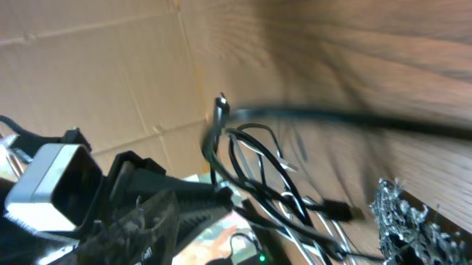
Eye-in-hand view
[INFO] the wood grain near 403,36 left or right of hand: Right
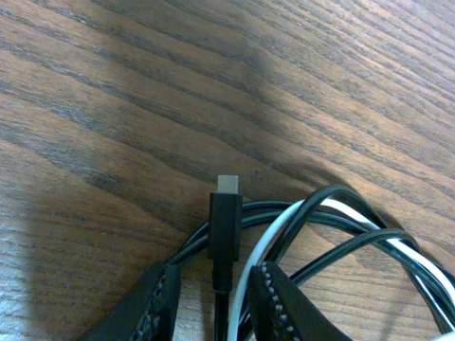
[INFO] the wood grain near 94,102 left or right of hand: Left
